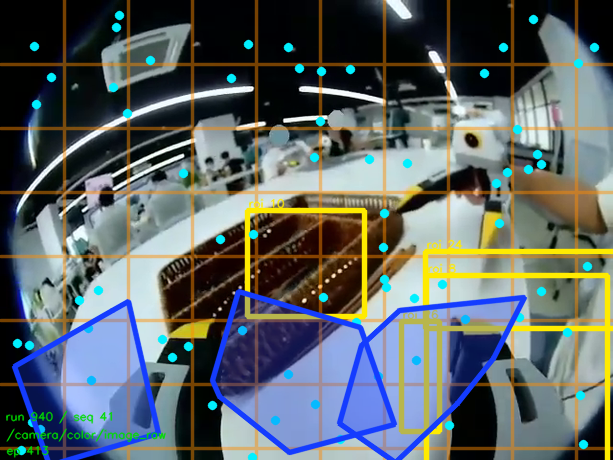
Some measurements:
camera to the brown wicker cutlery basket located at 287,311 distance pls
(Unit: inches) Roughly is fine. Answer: ~6 inches.
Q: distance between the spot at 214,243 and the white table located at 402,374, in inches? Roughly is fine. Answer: ~14 inches.
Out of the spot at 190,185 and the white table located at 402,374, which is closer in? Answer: The white table located at 402,374.
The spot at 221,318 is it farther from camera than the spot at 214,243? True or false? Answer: False.
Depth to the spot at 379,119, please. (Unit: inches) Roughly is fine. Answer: ~163 inches.
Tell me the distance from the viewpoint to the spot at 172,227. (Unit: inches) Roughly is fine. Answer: ~29 inches.
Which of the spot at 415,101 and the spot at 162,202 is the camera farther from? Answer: The spot at 415,101.
